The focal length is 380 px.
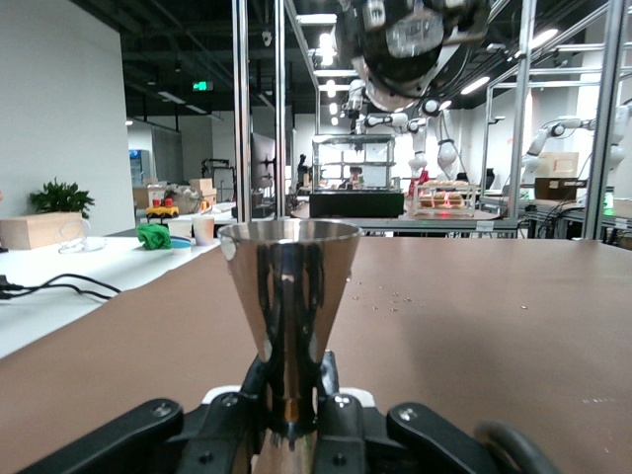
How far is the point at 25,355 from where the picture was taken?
0.442 meters

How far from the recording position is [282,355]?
110 millimetres

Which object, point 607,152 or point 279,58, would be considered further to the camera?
point 279,58

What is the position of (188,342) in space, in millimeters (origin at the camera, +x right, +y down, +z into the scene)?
(-165, 127, 480)

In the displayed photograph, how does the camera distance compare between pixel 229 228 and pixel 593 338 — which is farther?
pixel 593 338

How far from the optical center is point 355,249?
11.1 cm

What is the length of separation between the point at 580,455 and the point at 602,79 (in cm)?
131.3

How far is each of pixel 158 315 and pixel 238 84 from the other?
0.914 meters

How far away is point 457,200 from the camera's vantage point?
2.176m

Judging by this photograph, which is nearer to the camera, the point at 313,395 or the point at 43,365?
the point at 313,395

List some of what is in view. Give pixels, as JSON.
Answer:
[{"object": "green glowing ceiling sign", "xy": [202, 85]}]

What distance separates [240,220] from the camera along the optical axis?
4.327 feet

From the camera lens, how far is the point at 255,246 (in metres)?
0.099

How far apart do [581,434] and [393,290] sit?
1.332 feet

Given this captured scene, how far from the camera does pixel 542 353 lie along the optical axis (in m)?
0.449

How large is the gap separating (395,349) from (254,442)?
36.0cm

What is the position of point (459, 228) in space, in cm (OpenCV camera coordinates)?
(70.4, -6.4, 191.4)

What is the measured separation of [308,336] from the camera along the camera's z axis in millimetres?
108
